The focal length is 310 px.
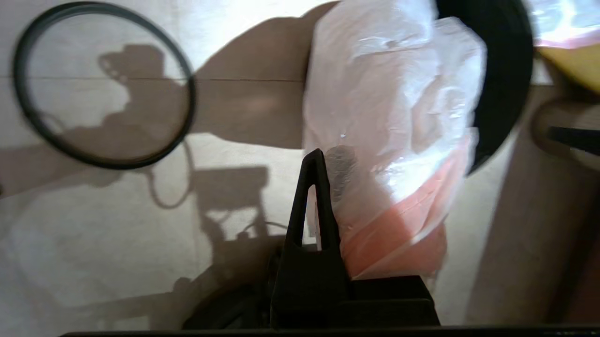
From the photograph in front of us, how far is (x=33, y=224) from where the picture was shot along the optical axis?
1.732 feet

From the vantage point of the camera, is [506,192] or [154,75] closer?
[154,75]

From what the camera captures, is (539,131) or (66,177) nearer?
(66,177)

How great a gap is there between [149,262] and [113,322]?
0.506ft

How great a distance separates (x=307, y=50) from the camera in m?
0.547

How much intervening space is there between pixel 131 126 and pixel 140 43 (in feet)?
0.443

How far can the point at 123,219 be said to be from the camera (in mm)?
563

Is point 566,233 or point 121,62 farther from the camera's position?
point 566,233

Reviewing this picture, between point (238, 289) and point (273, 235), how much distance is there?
0.144 meters

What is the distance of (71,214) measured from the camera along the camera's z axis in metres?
0.537

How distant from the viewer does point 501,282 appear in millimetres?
921

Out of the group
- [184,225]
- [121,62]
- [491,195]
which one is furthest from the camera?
[491,195]

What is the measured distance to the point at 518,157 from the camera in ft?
2.425

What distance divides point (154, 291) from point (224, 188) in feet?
0.867

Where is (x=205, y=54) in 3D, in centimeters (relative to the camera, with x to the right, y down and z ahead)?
(-15.9, -19.4, 50.8)

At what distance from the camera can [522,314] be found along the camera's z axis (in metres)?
0.994

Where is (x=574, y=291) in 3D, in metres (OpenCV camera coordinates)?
(0.865, 0.381, 0.966)

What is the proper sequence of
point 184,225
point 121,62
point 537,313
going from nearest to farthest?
point 121,62 → point 184,225 → point 537,313

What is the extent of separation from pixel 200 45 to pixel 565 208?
3.459ft

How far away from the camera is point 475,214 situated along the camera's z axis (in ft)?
2.655

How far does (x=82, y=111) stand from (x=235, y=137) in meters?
0.243

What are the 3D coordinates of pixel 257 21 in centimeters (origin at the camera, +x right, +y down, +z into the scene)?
(-7.3, -25.3, 51.3)

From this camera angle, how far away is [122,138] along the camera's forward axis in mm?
516
